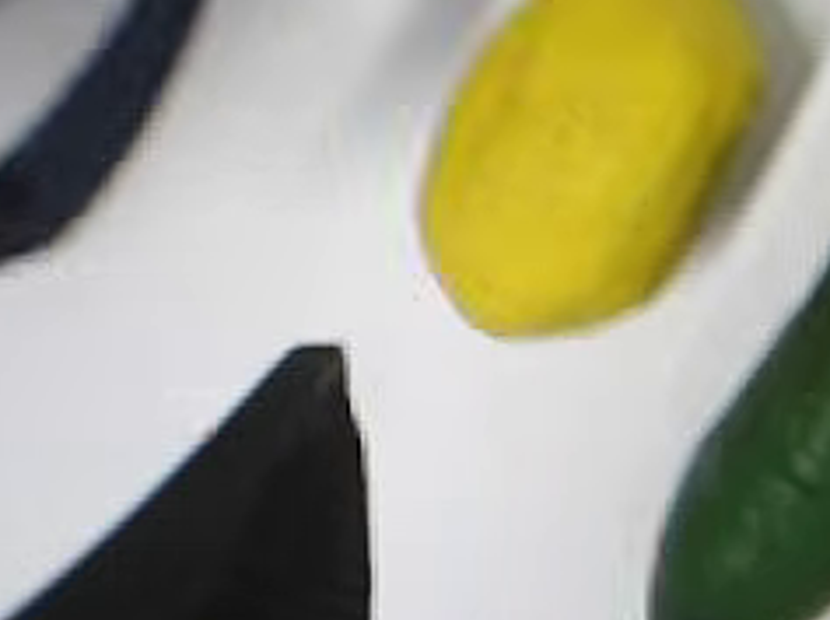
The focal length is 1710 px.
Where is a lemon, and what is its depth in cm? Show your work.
Location: (590, 145)
Opposite edges: (467, 74), (708, 209)
Size in the image = sqrt((708 - 467)^2 + (209 - 74)^2) = 276 px
Actual size ≈ 4.5 cm
Distance from the camera = focal length * actual size / size in the image = 1710 * 4.5 / 276 = 27.9 cm
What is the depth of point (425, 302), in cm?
31.8
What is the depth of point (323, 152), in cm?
31.9
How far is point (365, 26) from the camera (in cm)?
31.3
